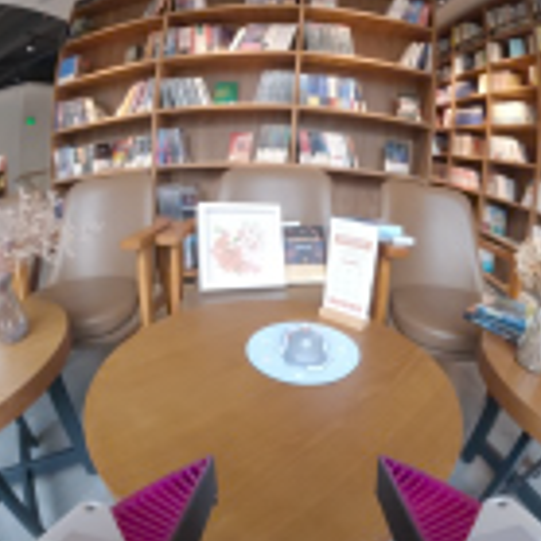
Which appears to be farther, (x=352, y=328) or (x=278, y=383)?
(x=352, y=328)

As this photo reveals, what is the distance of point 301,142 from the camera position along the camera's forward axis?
199.3cm

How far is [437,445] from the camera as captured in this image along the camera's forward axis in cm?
36.9

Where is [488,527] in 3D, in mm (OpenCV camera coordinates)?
(65, 74, 63)

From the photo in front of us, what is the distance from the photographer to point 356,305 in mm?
684

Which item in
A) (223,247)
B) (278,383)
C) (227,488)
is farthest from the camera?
(223,247)

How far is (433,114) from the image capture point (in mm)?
1852

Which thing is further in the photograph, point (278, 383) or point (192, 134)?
point (192, 134)

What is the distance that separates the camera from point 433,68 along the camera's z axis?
5.733 ft

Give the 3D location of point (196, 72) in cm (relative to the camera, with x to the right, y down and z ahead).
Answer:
(-53.4, -141.4, 203.8)

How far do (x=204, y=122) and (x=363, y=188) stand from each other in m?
1.210

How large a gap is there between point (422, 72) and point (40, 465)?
2652 millimetres

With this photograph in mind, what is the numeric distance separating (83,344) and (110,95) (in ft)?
6.666

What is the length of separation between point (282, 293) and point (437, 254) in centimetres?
68.1

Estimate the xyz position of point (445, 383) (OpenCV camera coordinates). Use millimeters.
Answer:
(297, 182, 499)

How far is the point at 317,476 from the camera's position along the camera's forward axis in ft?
1.095

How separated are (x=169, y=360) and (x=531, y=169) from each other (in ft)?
9.926

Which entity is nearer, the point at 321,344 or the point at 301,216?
the point at 321,344

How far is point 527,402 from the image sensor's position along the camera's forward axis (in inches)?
17.08

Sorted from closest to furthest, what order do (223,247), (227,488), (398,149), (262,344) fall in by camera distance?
1. (227,488)
2. (262,344)
3. (223,247)
4. (398,149)

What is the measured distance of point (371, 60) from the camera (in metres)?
1.744

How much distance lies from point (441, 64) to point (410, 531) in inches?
186.93

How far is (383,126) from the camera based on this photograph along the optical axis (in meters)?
2.157
